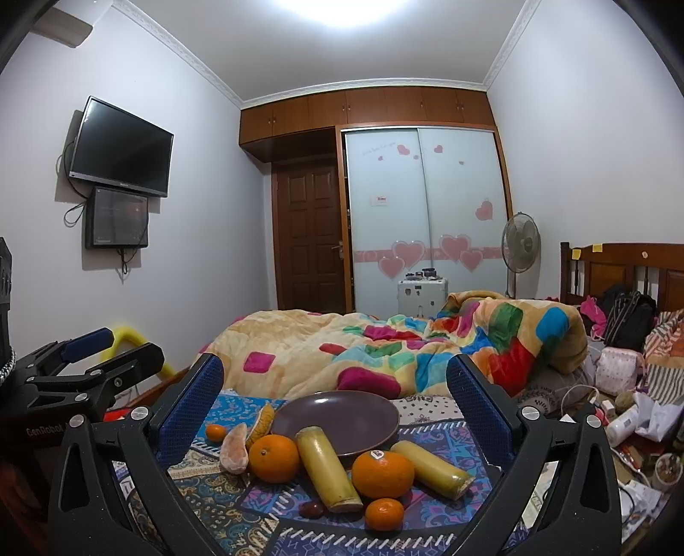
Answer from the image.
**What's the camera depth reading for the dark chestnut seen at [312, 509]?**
19.1 cm.

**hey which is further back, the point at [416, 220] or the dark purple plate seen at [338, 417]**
The point at [416, 220].

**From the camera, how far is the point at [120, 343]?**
99.9 cm.

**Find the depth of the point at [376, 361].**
72.2 cm.

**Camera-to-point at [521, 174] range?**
165.1 cm.

